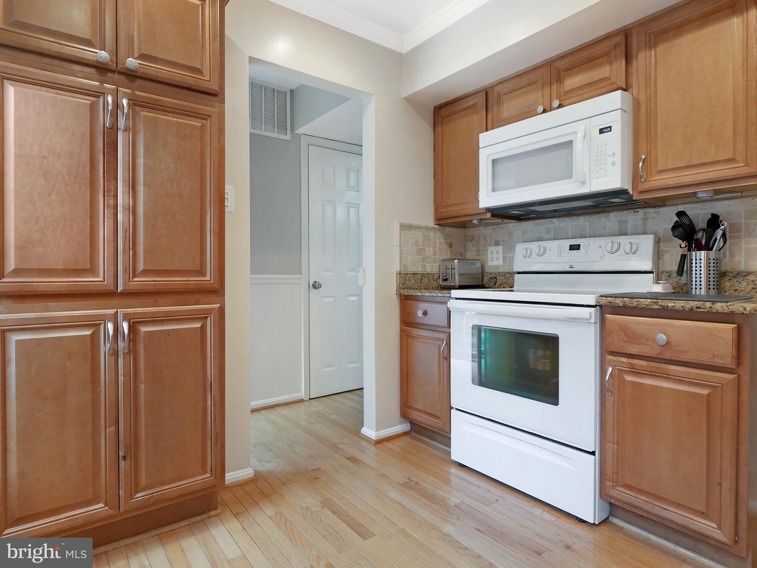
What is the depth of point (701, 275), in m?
1.596
